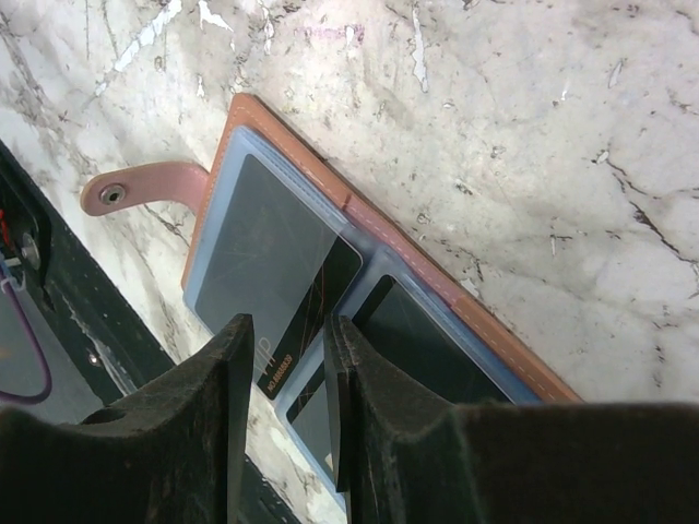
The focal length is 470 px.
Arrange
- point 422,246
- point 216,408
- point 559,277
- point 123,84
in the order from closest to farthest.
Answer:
point 216,408 < point 559,277 < point 422,246 < point 123,84

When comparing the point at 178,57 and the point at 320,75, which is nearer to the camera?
the point at 320,75

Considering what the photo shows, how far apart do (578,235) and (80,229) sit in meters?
0.290

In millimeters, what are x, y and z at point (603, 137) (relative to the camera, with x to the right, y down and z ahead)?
(52, -26, 102)

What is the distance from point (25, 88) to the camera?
0.292m

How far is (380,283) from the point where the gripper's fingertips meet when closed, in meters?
0.032

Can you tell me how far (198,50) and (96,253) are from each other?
17.1 cm

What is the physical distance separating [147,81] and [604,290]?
0.626 feet

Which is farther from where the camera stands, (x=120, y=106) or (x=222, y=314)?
(x=120, y=106)

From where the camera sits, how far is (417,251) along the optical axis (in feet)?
0.440

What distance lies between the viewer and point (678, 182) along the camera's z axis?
0.314 ft

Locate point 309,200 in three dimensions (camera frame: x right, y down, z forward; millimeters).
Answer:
(-13, -19, 147)

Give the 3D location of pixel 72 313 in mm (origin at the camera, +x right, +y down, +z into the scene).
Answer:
(-208, 39, 338)

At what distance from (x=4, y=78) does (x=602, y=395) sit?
394mm

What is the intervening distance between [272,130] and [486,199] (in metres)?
0.074

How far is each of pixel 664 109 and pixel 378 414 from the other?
0.079 meters

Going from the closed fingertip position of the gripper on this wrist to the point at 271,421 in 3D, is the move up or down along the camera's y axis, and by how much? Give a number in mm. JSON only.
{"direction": "down", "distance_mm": 52}

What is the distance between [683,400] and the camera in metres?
0.105

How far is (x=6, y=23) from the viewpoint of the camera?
0.933 feet

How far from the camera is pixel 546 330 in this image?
0.392 ft

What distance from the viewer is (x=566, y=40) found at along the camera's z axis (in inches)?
3.97

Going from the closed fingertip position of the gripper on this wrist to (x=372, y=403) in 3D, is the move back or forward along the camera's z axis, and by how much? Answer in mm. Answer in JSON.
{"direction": "back", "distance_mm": 70}

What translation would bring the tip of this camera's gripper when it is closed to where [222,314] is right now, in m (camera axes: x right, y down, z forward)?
(-0.034, 0.003, 0.046)

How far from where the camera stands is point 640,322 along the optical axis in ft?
0.349

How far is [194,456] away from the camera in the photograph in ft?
0.231

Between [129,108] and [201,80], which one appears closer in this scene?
[201,80]

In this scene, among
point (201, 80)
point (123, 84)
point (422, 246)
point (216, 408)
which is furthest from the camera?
point (123, 84)
